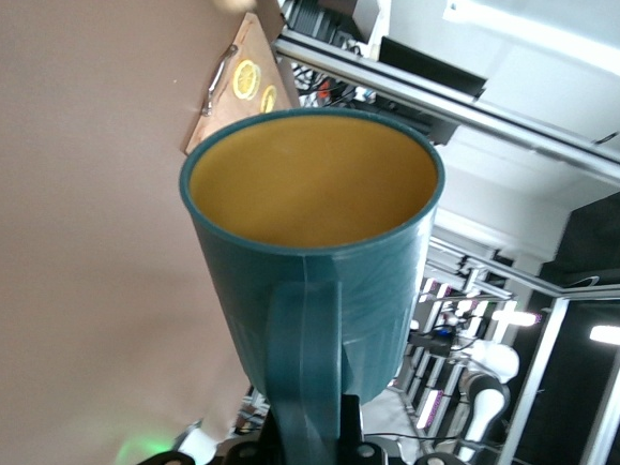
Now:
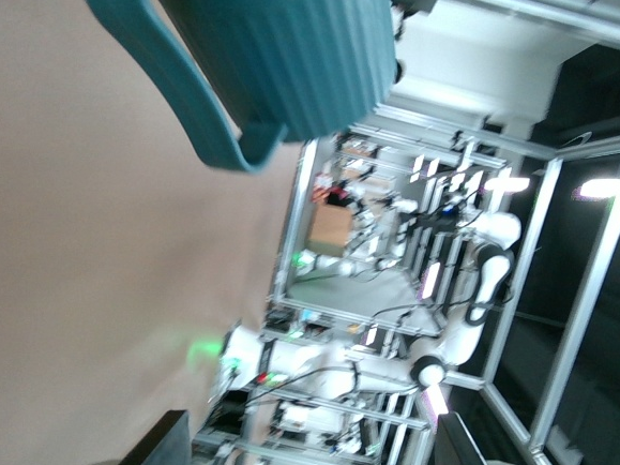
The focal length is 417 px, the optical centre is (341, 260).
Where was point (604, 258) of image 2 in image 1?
[615, 412]
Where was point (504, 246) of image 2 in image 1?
[501, 380]
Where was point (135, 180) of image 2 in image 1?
[86, 241]
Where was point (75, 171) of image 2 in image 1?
[0, 215]
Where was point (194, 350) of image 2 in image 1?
[129, 449]
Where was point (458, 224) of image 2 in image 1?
[453, 347]
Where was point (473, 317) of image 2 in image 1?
[462, 457]
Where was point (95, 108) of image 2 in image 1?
[48, 154]
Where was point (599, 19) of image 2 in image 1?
[604, 160]
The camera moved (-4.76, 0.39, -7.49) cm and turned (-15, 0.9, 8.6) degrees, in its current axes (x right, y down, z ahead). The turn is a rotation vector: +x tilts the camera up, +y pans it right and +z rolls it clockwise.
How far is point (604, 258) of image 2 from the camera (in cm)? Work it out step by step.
Match in image 1: (615, 412)
Lens distortion: small
Corrected for the turn = (615, 412) rotated by (15, -0.9, -8.6) degrees = (604, 257)
Disparity in y = 257 - 258 = -1 px, too small to triangulate
Estimated depth ~ 126.5 cm
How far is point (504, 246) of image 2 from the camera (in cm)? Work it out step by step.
Match in image 1: (501, 380)
Lens distortion: small
Corrected for the turn = (501, 380) rotated by (15, -0.9, -8.6) degrees = (496, 244)
Disparity in x = 496 - 504 = -8 px, too small to triangulate
Estimated depth ~ 114.5 cm
